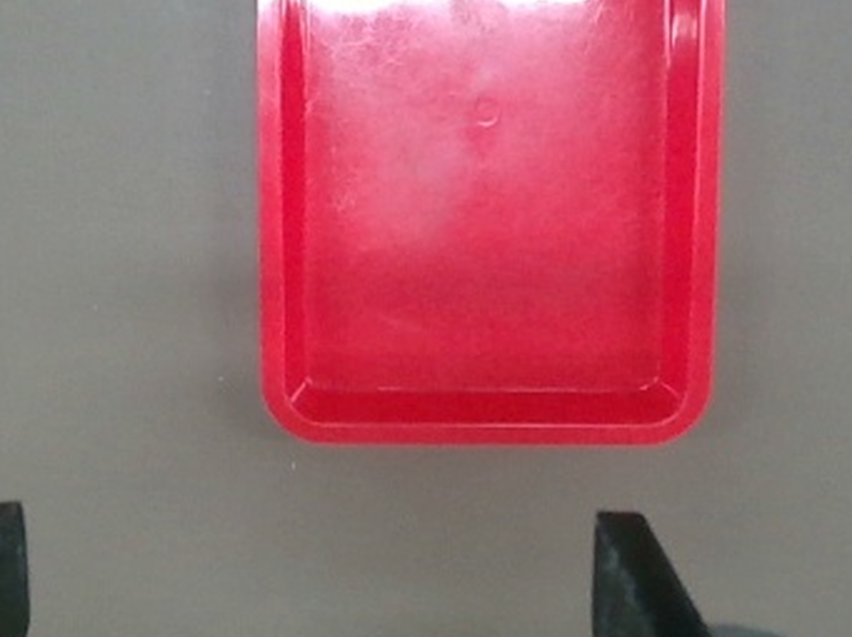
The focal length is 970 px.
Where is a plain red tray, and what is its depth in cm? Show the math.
Pixel: (495, 156)
Edges: (258, 157), (720, 157)
Apparent size = 720 - 258 = 462 px
Real size: about 26.4 cm
Depth = focal length * real size / apparent size = 970 * 26.4 / 462 = 55.4 cm
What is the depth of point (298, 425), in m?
0.567
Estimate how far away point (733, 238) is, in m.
0.585
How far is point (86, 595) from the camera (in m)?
0.616
